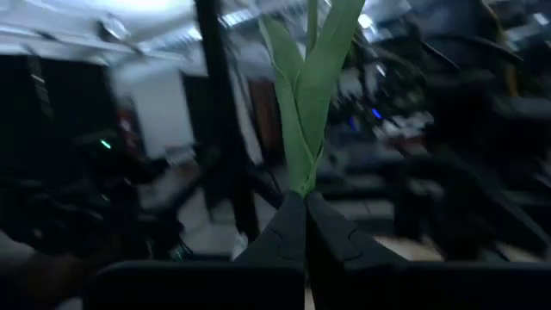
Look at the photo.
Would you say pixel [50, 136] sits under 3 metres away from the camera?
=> Yes
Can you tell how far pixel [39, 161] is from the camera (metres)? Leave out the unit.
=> 1.69
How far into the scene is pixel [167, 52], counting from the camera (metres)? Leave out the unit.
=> 4.38
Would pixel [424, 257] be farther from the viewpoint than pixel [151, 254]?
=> No
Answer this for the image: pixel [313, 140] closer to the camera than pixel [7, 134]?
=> Yes
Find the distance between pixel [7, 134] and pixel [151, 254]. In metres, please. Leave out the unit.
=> 1.59
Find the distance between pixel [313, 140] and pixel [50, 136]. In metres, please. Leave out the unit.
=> 2.22
